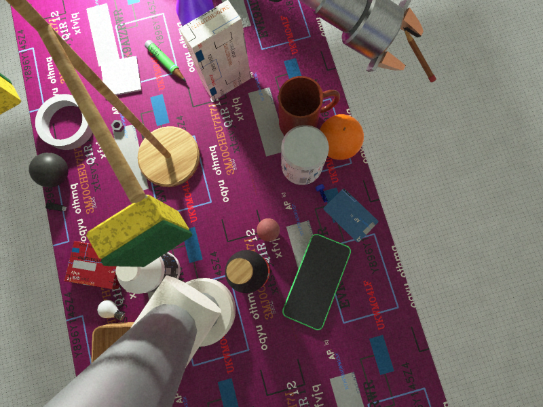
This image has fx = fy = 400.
For this image, determine the depth of the box located at (89, 268). Reply in plain English. Answer: 26.5 inches.
Tell me by how much pixel (480, 395) is farther from the camera than the ball located at (268, 229). Reply in plain English. Answer: It's 28.3 inches farther away.
Need to know the nearer one: pixel (197, 306) or the card located at (350, 215). Reply in plain English. Answer: Pixel (197, 306) is closer.
Of the two, pixel (439, 22) and pixel (246, 30), which one is farther back? Reply in plain English. Answer: Pixel (439, 22) is the farther one.
Camera distance of the bulb located at (110, 311)? Reply in plain English. Answer: It's about 26.1 inches away.
Give me the depth of pixel (336, 132). Reply in plain English. Answer: I'd say 25.9 inches.
